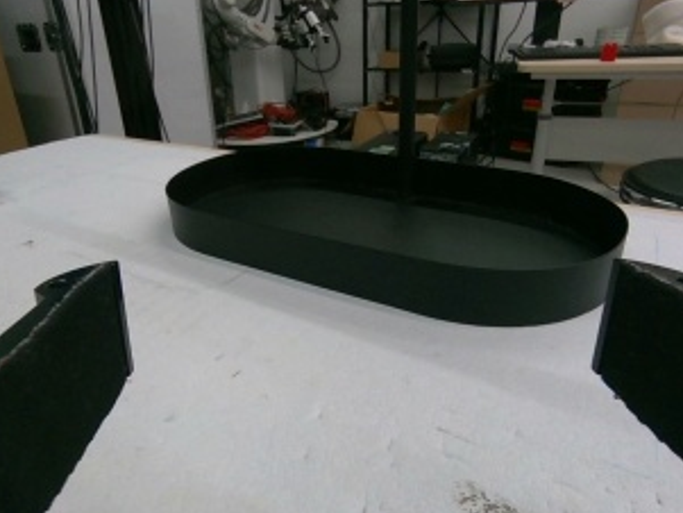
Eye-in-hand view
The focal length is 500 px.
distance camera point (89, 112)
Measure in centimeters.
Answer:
~130.1 centimeters
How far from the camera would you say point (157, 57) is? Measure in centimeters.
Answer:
~219.7 centimeters
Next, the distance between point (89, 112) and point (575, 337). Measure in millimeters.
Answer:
~1404 millimeters
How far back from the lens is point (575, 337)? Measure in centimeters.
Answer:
~22.2 centimeters
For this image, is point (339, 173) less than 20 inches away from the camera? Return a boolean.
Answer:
true
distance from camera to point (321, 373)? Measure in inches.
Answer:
~8.0 inches
